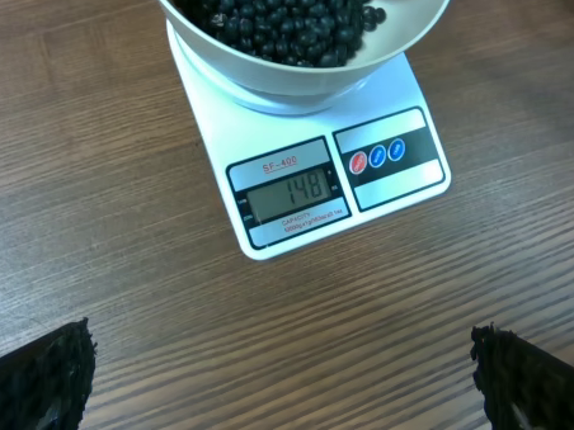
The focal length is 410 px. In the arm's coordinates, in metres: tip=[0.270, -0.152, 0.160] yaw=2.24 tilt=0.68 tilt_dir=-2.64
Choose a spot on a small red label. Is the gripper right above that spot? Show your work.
Small red label: pixel (278, 165)
Going straight down, the gripper lands at: (255, 312)
Gap right in the picture ≈ 0.011 m
Gap up in the picture ≈ 0.091 m
Picture right, in the arm's axes = (cos(yaw), sin(yaw)) = (cos(2.24), sin(2.24)) = (-0.620, 0.784)
Picture up, in the arm's axes = (-sin(yaw), cos(yaw)) = (-0.784, -0.620)
Move = gap right * picture right + gap up * picture up = 0.011 * (-0.620, 0.784) + 0.091 * (-0.784, -0.620) = (-0.078, -0.048) m
New position = tip + move = (0.270, -0.152) + (-0.078, -0.048) = (0.192, -0.200) m
Distance to move = sqrt((-0.078)^2 + (-0.048)^2) = 0.092 m
Lined up (within 0.02 m)? 0.092 >= 0.02, so no
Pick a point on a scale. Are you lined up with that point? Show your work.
Scale: pixel (395, 182)
Going straight down, the gripper lands at: (255, 312)
Gap right in the picture ≈ 0.089 m
Gap up in the picture ≈ 0.085 m
Picture right, in the arm's axes = (cos(yaw), sin(yaw)) = (cos(2.24), sin(2.24)) = (-0.620, 0.784)
Picture up, in the arm's axes = (-sin(yaw), cos(yaw)) = (-0.784, -0.620)
Move = gap right * picture right + gap up * picture up = 0.089 * (-0.620, 0.784) + 0.085 * (-0.784, -0.620) = (-0.122, 0.017) m
New position = tip + move = (0.270, -0.152) + (-0.122, 0.017) = (0.148, -0.135) m
Distance to move = sqrt((-0.122)^2 + 0.017^2) = 0.123 m
Lined up (within 0.02 m)? 0.123 >= 0.02, so no
